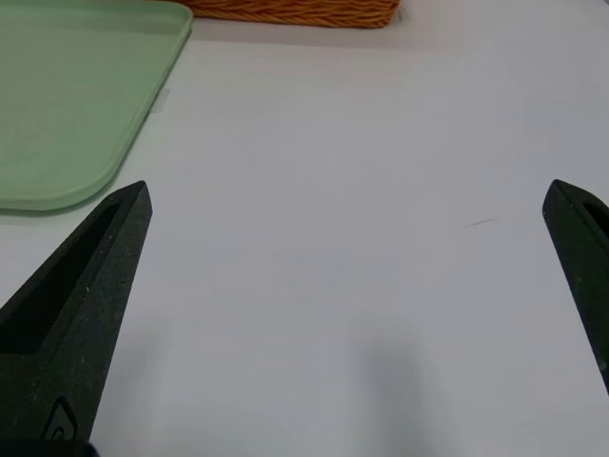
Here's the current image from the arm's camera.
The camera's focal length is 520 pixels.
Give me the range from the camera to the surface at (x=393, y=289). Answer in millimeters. roughly 235 millimeters
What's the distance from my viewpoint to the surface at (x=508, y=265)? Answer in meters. roughly 0.249 meters
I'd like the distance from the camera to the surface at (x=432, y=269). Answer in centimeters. roughly 24.5 centimeters
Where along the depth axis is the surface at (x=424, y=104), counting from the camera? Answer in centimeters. roughly 35.9 centimeters
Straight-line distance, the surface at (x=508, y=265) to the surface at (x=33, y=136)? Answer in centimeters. roughly 27.9 centimeters
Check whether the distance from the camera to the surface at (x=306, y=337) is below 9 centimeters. nope
